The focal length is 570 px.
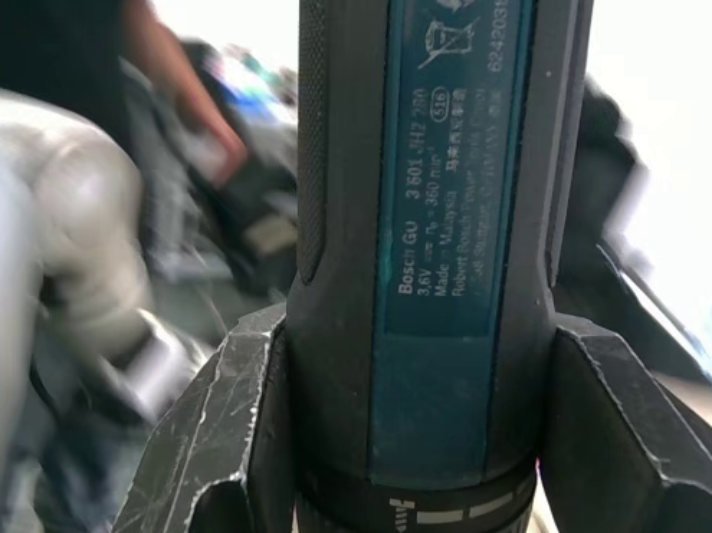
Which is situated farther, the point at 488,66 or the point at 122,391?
the point at 122,391

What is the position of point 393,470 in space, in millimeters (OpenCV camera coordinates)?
(5, 27, 75)

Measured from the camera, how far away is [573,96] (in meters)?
0.063

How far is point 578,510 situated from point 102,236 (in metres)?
0.293

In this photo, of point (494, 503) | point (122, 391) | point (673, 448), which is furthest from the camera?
point (122, 391)

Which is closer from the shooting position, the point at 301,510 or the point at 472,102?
the point at 472,102

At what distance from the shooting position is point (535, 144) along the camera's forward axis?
6.2 centimetres

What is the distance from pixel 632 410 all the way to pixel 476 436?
2.0cm

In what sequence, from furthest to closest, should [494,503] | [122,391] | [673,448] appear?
[122,391]
[494,503]
[673,448]

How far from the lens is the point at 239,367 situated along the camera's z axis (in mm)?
72

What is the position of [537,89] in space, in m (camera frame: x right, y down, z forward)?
(0.020, -0.019, 0.061)

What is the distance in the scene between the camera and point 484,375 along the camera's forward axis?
0.232ft

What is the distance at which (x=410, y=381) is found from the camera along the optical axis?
0.231 ft

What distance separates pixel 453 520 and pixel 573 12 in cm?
6.6

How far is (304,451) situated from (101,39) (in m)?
1.033

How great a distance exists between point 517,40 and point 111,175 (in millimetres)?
289

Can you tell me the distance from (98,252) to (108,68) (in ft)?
2.508

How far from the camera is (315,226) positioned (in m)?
0.070

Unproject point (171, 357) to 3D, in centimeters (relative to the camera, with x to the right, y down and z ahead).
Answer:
(-10.5, 5.2, 32.7)

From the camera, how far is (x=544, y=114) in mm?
62

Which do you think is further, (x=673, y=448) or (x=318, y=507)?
(x=318, y=507)

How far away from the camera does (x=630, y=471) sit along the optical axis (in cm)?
6.0

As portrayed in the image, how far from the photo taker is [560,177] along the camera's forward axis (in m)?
0.065
